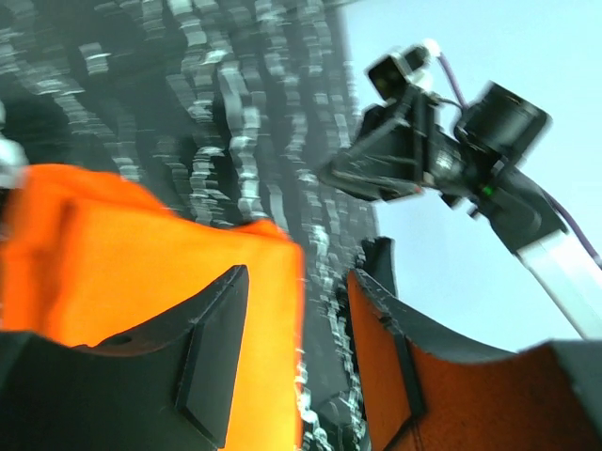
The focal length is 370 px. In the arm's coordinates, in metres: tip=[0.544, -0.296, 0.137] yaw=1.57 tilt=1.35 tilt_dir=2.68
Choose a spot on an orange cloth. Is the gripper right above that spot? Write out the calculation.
Orange cloth: pixel (97, 257)
Going straight down, the gripper lands at: (131, 279)
Error right in the image ≈ -0.020 m
Error up in the image ≈ 0.010 m
Image right, in the arm's axes = (cos(yaw), sin(yaw)) = (cos(1.57), sin(1.57)) = (0.001, 1.000)
Image up, in the arm's axes = (-sin(yaw), cos(yaw)) = (-1.000, 0.001)
Move = error right × image right + error up × image up = -0.020 × (0.001, 1.000) + 0.010 × (-1.000, 0.001) = (-0.010, -0.020) m
New position = tip + move = (0.544, -0.296) + (-0.010, -0.020) = (0.534, -0.316) m
Length of the move = √((-0.010)² + (-0.020)²) = 0.022 m
Lined up (within 0.02 m)? 0.022 ≥ 0.02, so no
